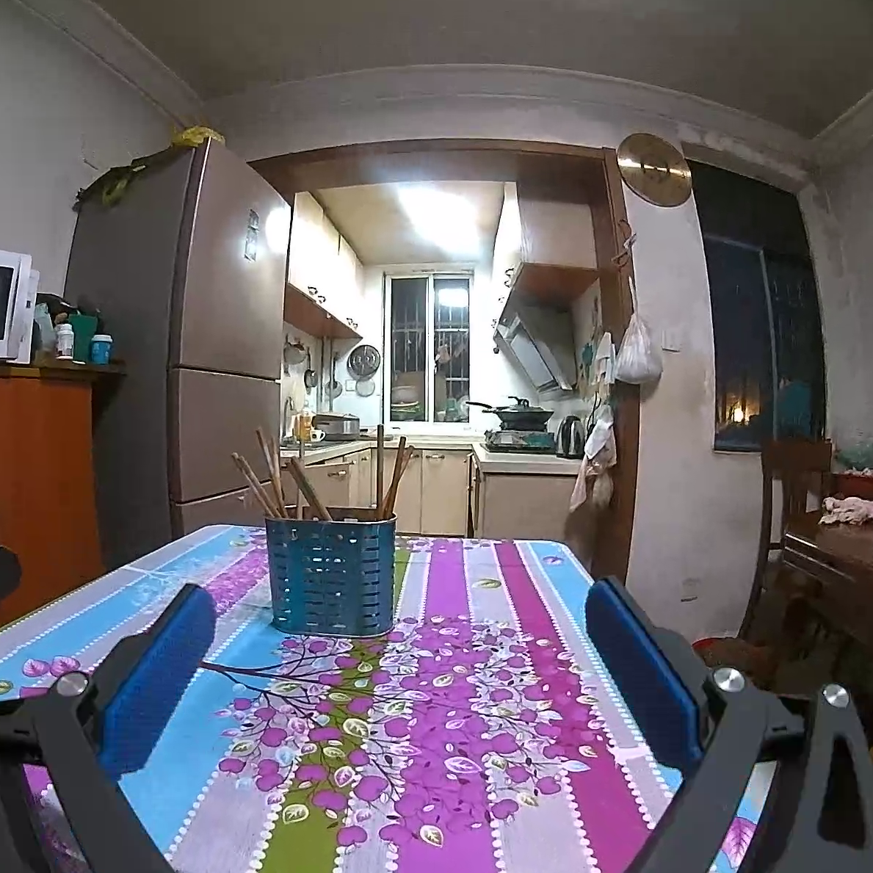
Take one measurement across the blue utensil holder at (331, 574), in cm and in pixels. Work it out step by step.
Actual size ≈ 14.3 cm
Edges: (269, 572), (393, 572)
Size in the image = 393 − 269 = 124 px
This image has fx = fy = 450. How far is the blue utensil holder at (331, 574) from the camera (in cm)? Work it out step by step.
Depth = focal length × actual size ÷ size in the image = 450 × 14.3 ÷ 124 = 51.9 cm
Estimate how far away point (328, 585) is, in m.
0.482
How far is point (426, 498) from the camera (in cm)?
339.5
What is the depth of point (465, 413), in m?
3.879
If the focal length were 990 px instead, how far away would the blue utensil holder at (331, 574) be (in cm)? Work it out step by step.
Depth = focal length × actual size ÷ size in the image = 990 × 14.3 ÷ 124 = 114.2 cm
